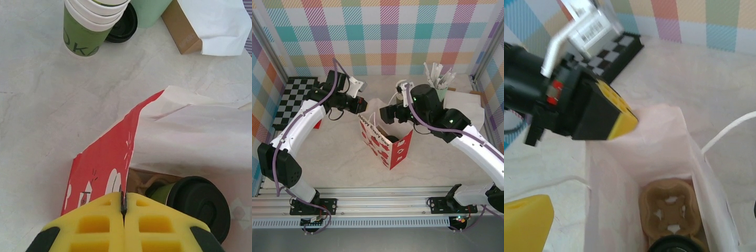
> vertical gripper-frame offset to the brown cup carrier at (670, 212)?
1) 24.2 centimeters up
2) 24.2 centimeters down
2) 24.2 centimeters down
> Give me the side offset to the brown cup carrier at (670, 212), measured from the fingertips.
1) 3.2 centimeters to the right
2) 3.2 centimeters to the left
1) 3.2 centimeters to the right
> How far into the scene is the brown cup carrier at (670, 212), counting from the camera?
1) 38.4 centimeters
2) 26.8 centimeters
3) 13.1 centimeters
4) 18.7 centimeters
1) 38.4 centimeters
